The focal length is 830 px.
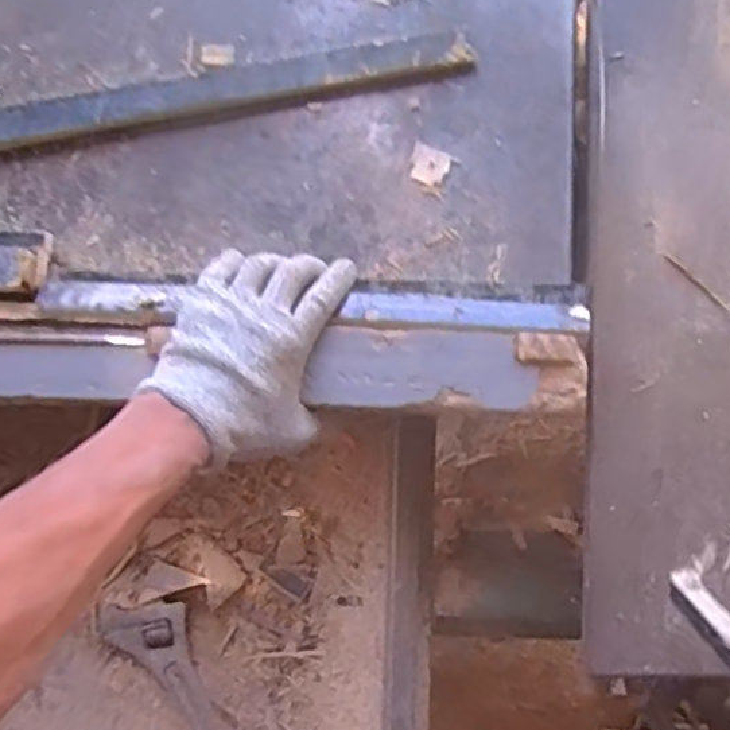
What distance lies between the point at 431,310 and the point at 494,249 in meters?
0.09

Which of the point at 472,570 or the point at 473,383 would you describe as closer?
the point at 473,383

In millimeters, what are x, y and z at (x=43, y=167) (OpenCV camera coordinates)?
(-256, -160, 730)

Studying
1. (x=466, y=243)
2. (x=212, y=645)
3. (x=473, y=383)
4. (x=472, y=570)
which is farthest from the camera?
(x=472, y=570)

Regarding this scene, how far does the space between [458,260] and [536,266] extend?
63mm

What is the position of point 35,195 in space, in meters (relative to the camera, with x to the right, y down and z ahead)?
(-0.262, -0.136, 0.728)

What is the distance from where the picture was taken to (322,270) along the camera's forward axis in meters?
0.64

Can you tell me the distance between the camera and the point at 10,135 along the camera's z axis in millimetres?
729

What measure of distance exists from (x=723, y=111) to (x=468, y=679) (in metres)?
0.95

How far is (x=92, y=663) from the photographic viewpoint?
76.1cm

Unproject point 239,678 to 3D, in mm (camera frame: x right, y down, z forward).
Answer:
(-105, 277, 738)

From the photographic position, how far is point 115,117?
0.72m

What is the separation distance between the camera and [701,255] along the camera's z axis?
646mm

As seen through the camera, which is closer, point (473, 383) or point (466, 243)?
point (473, 383)

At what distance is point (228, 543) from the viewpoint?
0.74 m

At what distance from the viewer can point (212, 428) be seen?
55.8 cm

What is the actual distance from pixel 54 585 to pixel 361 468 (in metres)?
0.32

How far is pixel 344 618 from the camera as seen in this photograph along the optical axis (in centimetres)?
70.5

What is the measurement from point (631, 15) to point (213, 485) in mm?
536

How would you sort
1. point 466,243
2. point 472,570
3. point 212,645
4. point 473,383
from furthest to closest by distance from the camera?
1. point 472,570
2. point 212,645
3. point 466,243
4. point 473,383

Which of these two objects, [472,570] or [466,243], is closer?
[466,243]

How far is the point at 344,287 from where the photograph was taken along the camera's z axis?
63.1 centimetres

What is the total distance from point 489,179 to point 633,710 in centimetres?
95.3
